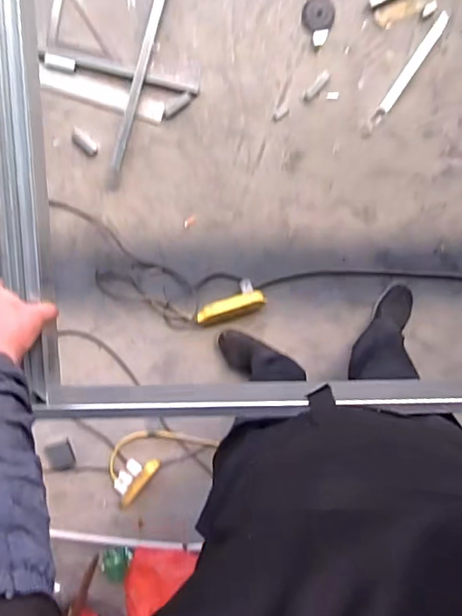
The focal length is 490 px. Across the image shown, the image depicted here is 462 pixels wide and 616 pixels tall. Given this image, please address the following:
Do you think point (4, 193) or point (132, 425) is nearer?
point (4, 193)

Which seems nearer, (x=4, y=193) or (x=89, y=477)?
(x=4, y=193)

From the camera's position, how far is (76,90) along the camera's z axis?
1.308 metres

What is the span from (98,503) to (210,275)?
29.53 inches

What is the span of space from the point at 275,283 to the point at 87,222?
55.3 centimetres

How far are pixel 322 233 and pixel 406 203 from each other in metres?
0.247

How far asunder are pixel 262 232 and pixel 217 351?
35.9 centimetres

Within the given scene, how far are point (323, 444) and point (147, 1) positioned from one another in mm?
1259

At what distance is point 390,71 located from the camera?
133.4 cm

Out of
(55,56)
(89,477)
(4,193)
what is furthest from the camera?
(89,477)

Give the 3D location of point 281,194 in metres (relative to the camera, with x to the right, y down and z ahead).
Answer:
(0.141, -0.318, 1.386)

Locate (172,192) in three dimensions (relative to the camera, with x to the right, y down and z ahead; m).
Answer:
(-0.161, -0.318, 1.368)

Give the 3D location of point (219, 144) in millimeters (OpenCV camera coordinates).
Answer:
(-32, -448, 1358)

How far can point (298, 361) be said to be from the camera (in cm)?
139.1

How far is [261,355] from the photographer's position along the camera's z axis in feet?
4.487

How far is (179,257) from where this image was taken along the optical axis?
1393 mm

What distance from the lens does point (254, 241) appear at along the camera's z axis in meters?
1.388

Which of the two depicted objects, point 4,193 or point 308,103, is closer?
point 4,193

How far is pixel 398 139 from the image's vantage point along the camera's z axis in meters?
1.350

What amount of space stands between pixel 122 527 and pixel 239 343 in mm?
654

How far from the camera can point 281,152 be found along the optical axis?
1374 mm

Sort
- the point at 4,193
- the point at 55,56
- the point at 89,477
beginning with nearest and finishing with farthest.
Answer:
1. the point at 4,193
2. the point at 55,56
3. the point at 89,477

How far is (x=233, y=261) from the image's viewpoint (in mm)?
1393
